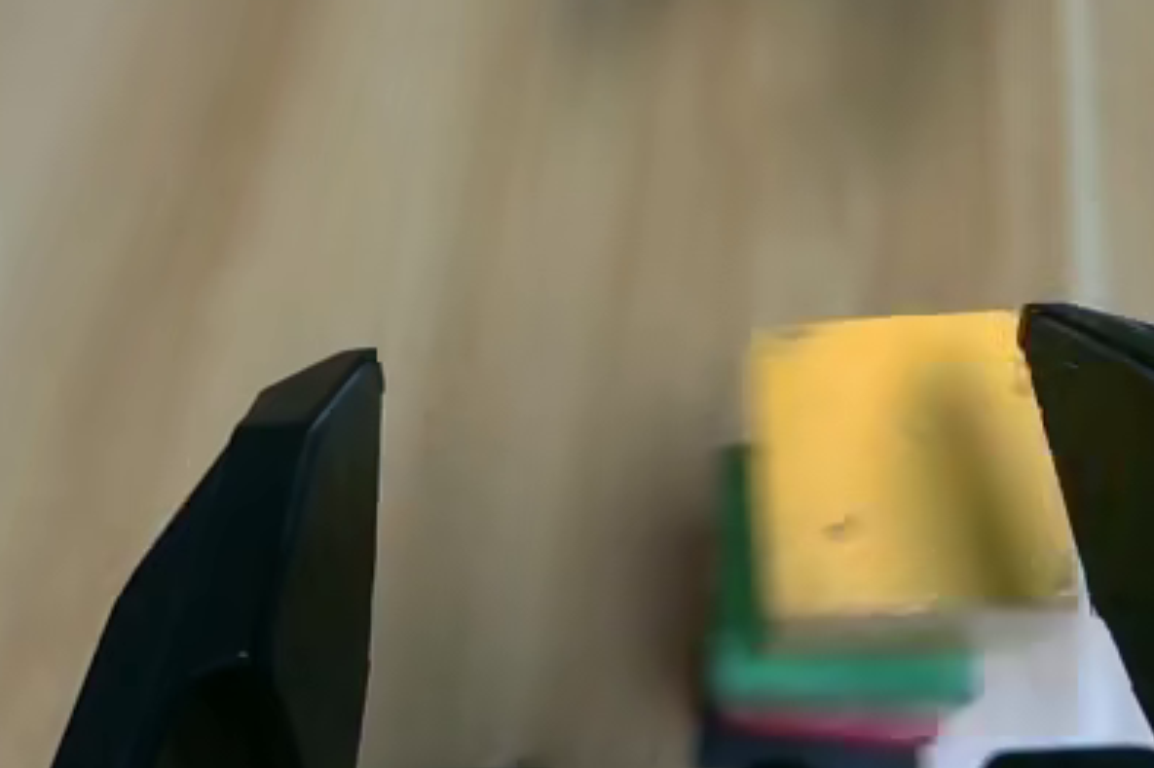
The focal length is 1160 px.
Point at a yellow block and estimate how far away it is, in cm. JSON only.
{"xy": [904, 497], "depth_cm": 16.9}
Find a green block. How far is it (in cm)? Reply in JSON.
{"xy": [749, 673], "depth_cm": 18.5}
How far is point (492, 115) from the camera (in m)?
0.32
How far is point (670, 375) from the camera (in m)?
0.29
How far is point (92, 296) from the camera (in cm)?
31.2
